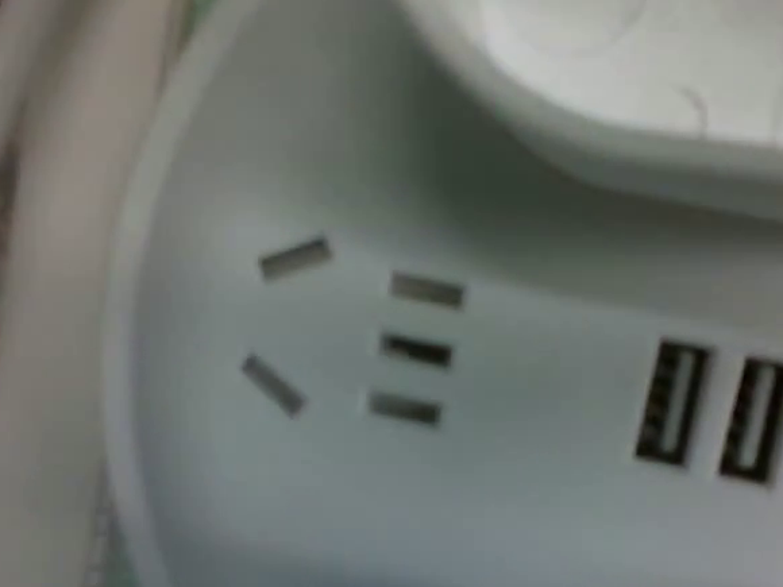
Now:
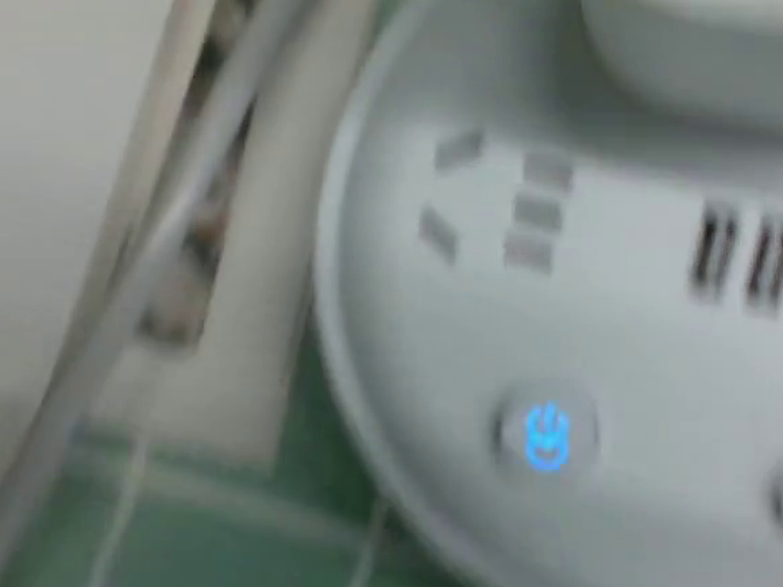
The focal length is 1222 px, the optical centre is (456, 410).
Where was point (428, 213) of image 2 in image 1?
[253, 359]
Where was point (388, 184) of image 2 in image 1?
[192, 312]
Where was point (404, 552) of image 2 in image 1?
out of view
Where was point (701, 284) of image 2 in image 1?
[660, 445]
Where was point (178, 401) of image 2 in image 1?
out of view
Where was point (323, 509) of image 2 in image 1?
out of view
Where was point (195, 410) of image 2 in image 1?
out of view
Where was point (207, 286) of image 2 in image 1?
out of view
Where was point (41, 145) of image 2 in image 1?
out of view
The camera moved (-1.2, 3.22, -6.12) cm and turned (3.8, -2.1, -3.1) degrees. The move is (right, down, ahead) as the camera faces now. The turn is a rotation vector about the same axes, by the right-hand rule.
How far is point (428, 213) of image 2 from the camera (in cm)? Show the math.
Match in image 1: (253, 359)
Lens distortion: small
With the camera's turn undone = (253, 359) rotated by (-3.8, 2.1, 3.1) degrees = (300, 430)
Shift in y = 430 - 213 = 217 px
Pixels from centre = 430 - 410 = 20 px
Depth = (focal length * move down - pixels from centre * move ahead) / shift = (1222 * 3.22 - 20 * (-6.12)) / 217 = (3934.84 - (-122.4)) / 217 = 4057.24 / 217 = 18.7 cm
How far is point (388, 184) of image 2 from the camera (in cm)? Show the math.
Match in image 1: (192, 312)
Lens distortion: small
With the camera's turn undone = (192, 312) rotated by (-3.8, 2.1, 3.1) degrees = (243, 381)
Shift in y = 381 - 184 = 197 px
Pixels from centre = 381 - 410 = -29 px
Depth = (focal length * move down - pixels from centre * move ahead) / shift = (1222 * 3.22 - (-29) * (-6.12)) / 197 = (3934.84 - 177.48) / 197 = 3757.36 / 197 = 19.1 cm
